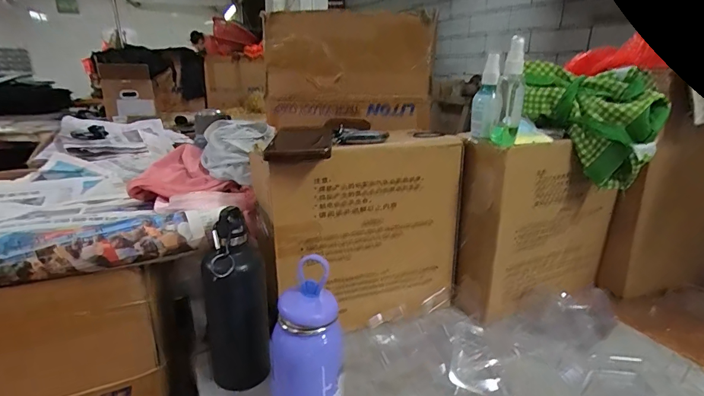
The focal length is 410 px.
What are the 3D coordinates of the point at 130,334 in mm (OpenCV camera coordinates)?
(-280, 173, 517)

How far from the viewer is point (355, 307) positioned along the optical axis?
1.957ft

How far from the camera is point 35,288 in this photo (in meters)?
0.456

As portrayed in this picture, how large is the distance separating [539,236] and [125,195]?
0.705 metres

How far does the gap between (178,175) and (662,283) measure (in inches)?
34.32

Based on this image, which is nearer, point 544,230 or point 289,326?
point 289,326

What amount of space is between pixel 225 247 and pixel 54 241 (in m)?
0.172

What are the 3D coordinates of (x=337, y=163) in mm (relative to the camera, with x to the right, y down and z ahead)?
(-18, -44, 516)

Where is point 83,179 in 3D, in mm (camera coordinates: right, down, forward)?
(-557, -38, 847)

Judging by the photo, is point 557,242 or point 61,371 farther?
point 557,242

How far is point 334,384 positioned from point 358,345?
0.526 feet

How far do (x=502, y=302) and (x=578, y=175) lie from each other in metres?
0.226

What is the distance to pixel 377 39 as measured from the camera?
755 mm

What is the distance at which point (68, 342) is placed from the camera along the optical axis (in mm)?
488

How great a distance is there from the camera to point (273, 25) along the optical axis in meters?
0.729

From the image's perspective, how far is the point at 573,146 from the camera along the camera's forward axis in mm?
596

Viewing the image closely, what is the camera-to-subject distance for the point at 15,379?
1.551 feet

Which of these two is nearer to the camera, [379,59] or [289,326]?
[289,326]

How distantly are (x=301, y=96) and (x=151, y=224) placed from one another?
46.0 cm

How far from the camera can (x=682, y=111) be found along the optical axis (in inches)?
25.07

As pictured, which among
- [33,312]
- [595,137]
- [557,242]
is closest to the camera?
[33,312]

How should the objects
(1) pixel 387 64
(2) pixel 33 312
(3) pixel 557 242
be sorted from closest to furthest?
(2) pixel 33 312 → (3) pixel 557 242 → (1) pixel 387 64

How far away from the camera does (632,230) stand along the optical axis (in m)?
0.689
